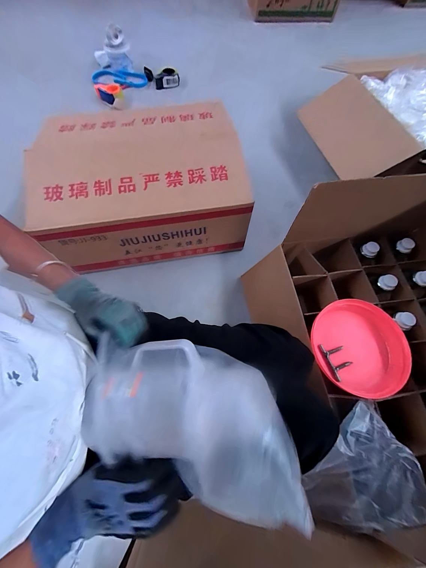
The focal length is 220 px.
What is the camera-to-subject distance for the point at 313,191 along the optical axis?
0.517 metres

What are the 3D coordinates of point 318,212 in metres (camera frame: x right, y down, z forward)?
(0.267, -0.179, 0.567)

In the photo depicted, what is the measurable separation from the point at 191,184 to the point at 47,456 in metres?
0.694

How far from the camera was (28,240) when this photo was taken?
360 millimetres

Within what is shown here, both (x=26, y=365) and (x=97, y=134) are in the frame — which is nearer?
(x=26, y=365)

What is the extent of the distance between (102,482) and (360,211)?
2.522ft

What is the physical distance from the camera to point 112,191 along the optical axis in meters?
0.680

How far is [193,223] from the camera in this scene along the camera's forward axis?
73.7 cm

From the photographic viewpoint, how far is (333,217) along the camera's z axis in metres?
0.609

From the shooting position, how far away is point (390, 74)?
40.83 inches

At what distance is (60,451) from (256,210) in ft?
3.701

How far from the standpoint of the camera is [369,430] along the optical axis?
0.485 m

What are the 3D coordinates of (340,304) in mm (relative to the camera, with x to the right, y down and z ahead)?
(338, 54, 598)

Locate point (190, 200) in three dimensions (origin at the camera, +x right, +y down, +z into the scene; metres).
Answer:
(-0.068, -0.253, 0.684)

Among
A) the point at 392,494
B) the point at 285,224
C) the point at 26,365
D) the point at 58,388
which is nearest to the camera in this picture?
the point at 26,365

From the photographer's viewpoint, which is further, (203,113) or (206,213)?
(203,113)

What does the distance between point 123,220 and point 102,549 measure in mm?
868

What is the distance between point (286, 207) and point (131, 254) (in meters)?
0.750

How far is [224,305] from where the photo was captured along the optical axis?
2.672ft

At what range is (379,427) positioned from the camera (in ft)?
1.594

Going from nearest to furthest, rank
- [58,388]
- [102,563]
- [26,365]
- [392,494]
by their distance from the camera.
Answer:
[26,365]
[58,388]
[392,494]
[102,563]

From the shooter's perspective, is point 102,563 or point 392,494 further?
point 102,563

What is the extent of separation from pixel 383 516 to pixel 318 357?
0.982ft
